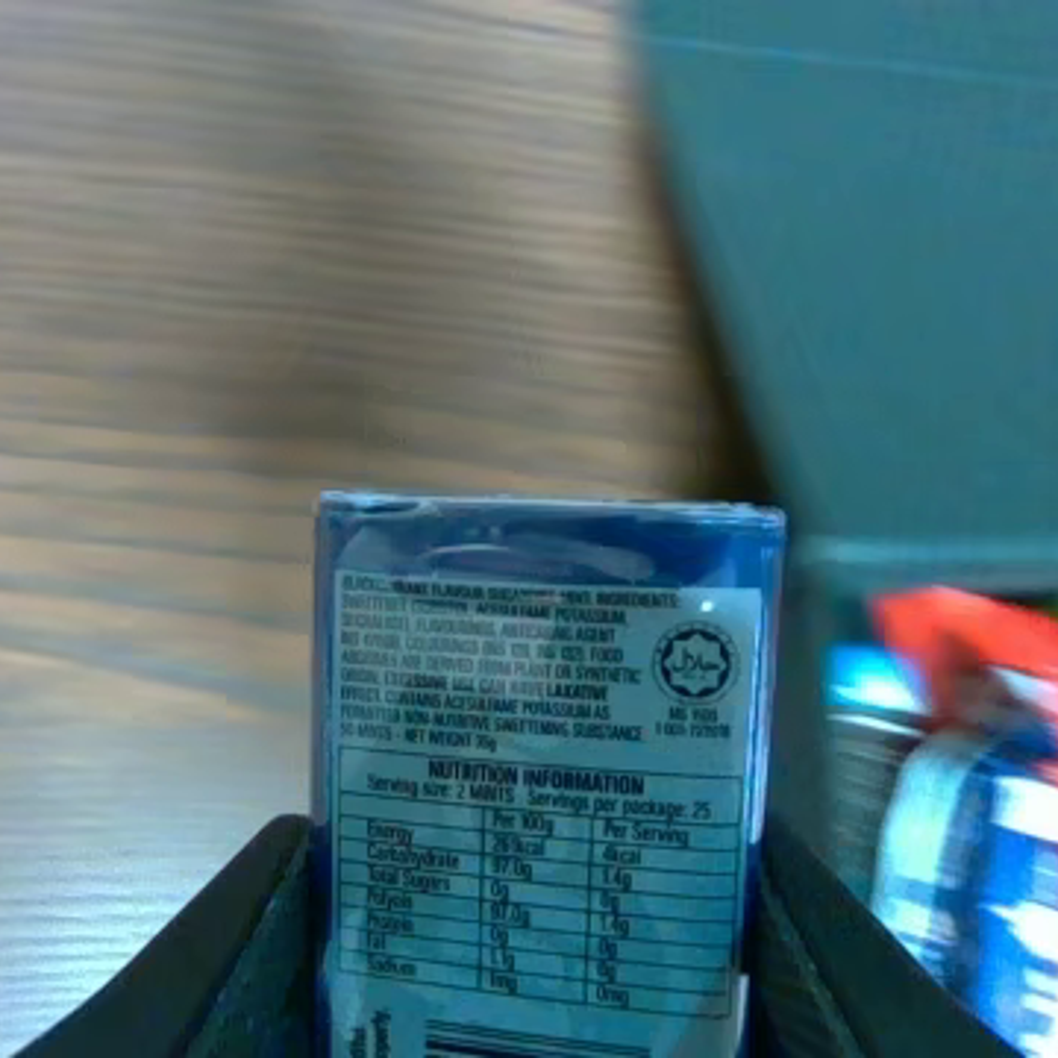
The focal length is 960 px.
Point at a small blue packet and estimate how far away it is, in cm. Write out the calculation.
Pixel: (545, 636)
Endpoints: (312, 775), (762, 781)
Span in pixels = sqrt((762 - 312)^2 + (781 - 775)^2) = 450 px
Real span ≈ 3.6 cm
Depth = focal length * real span / span in pixels = 960 * 3.6 / 450 = 7.7 cm
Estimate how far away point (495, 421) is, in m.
0.253
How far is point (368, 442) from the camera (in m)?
0.245
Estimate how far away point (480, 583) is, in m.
0.075
